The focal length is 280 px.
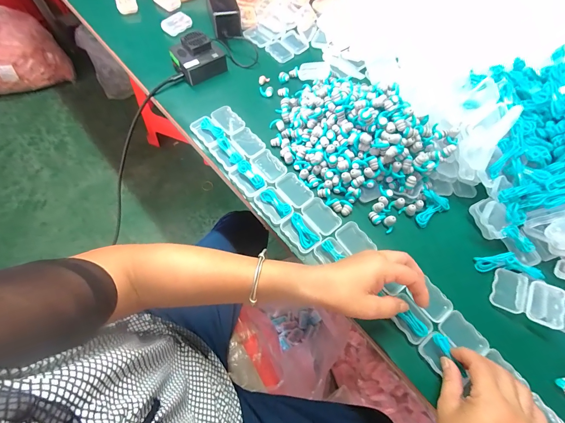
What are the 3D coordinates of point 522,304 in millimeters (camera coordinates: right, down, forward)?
(316, 123, 369)

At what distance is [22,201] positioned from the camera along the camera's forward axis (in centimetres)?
118.6

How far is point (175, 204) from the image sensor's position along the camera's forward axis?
1250 millimetres

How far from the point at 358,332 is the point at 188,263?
0.769m

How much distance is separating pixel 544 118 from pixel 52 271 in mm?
621

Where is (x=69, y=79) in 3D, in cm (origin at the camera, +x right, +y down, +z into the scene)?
(-113.6, -70.6, 149.3)

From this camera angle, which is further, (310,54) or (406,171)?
(310,54)

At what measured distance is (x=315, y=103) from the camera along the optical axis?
43.2cm

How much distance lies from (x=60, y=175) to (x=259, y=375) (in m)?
1.284

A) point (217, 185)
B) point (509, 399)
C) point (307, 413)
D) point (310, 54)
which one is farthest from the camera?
point (217, 185)

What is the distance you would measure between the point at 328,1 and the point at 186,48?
1.138 feet

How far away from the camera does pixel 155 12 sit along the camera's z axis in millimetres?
609

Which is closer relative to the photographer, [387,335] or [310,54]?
[387,335]

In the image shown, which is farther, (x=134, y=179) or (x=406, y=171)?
(x=134, y=179)

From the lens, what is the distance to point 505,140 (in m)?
0.386

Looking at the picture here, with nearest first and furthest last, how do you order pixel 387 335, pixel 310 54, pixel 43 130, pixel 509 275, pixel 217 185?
pixel 387 335, pixel 509 275, pixel 310 54, pixel 217 185, pixel 43 130

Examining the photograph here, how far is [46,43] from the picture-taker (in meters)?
1.421

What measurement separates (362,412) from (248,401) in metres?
0.218

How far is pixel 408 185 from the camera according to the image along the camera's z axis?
1.313ft

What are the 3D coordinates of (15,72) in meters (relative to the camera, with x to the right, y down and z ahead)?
(-1.250, -0.650, 1.310)

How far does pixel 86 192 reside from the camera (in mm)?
1198

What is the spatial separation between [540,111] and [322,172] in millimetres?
318

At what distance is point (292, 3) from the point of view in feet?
1.979
